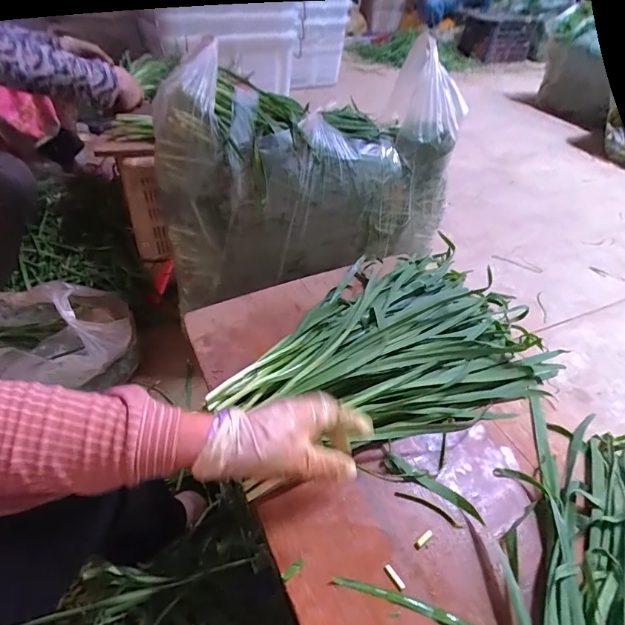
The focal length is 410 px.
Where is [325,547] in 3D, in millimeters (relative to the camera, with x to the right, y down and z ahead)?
(13, 239, 420)

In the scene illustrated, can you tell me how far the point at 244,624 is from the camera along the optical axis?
489 mm

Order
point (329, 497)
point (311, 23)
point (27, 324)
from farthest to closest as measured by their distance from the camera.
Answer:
1. point (311, 23)
2. point (27, 324)
3. point (329, 497)

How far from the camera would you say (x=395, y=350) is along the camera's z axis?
53.9 centimetres

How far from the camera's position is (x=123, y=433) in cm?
30.3

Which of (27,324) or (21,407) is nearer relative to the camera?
(21,407)

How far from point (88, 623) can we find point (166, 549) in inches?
5.45

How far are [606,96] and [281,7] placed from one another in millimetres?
1627

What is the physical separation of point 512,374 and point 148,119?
0.93 m

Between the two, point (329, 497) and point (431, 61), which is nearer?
point (329, 497)

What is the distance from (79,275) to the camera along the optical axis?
3.533 feet

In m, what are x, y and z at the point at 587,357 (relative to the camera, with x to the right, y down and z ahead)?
(0.743, 0.121, 1.114)

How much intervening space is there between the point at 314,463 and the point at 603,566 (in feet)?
1.05

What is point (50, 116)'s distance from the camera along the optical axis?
107.3 cm

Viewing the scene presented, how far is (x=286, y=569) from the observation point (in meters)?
0.41

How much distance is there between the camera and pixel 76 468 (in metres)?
0.29

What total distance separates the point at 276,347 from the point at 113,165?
1213 millimetres

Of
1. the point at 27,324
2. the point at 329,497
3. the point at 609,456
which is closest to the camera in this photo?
the point at 329,497

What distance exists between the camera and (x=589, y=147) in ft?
6.67

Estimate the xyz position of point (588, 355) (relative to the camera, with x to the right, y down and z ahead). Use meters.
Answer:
(0.750, 0.118, 1.122)

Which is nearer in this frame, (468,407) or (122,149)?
(468,407)

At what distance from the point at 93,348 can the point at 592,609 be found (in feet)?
2.76

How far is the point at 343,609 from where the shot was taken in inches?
15.16
